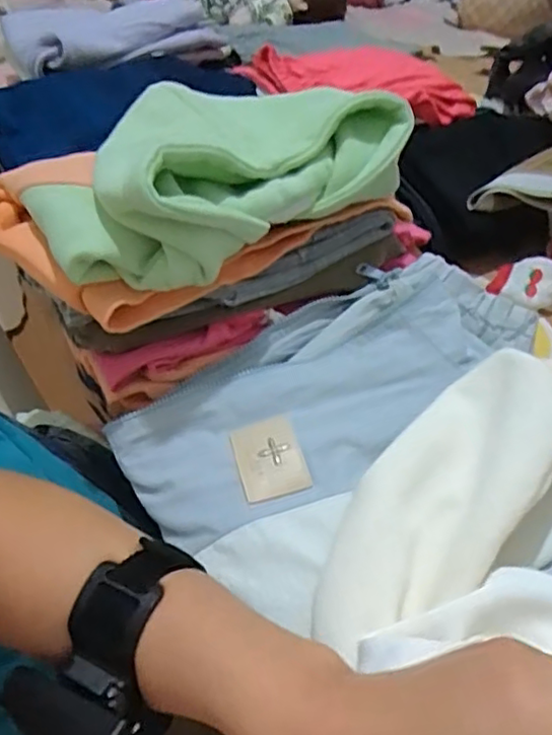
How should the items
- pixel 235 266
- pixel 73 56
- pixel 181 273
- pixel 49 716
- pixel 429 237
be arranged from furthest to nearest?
pixel 73 56, pixel 429 237, pixel 235 266, pixel 181 273, pixel 49 716

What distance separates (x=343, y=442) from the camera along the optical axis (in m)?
0.45

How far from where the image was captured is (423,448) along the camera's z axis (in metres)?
0.41

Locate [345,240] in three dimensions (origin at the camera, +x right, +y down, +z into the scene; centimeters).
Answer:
(6.0, -11.0, 55.1)

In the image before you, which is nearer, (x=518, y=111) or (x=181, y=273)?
(x=181, y=273)

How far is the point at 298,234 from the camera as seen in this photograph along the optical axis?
525 millimetres

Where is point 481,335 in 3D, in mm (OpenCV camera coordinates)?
(169, -27, 532)

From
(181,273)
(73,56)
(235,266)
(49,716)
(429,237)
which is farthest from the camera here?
(73,56)

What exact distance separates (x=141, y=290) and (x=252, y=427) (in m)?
0.13

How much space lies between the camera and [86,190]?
454 mm

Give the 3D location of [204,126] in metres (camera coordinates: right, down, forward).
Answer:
(-0.057, -0.194, 0.504)

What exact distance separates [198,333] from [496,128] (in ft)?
1.74

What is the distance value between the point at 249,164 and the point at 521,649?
0.36m

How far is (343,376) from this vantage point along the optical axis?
19.15 inches

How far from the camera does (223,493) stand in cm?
43.2

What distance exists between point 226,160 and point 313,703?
344mm

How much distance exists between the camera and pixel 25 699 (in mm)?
297

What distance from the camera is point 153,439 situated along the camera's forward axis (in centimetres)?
47.3

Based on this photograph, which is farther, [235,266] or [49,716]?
[235,266]

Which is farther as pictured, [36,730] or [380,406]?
[380,406]

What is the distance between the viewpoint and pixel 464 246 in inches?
25.08

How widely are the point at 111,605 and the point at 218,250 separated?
0.831ft

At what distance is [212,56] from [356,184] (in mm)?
488
